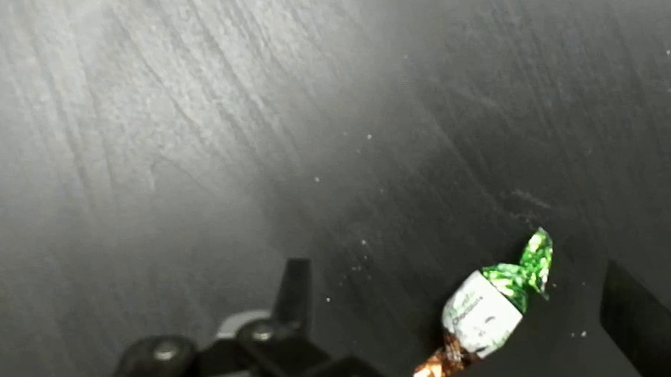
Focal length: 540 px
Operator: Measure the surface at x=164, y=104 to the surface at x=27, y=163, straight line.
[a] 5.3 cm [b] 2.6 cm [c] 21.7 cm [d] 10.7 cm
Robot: [a]
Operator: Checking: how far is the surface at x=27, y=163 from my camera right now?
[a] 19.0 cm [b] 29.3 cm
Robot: [a]
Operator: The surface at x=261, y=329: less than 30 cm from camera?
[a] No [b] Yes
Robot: [b]
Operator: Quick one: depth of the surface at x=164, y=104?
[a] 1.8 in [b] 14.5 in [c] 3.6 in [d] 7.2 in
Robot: [d]
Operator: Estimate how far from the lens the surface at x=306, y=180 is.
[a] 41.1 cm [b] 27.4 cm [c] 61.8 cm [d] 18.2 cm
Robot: [d]
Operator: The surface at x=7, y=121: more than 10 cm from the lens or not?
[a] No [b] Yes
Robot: [b]
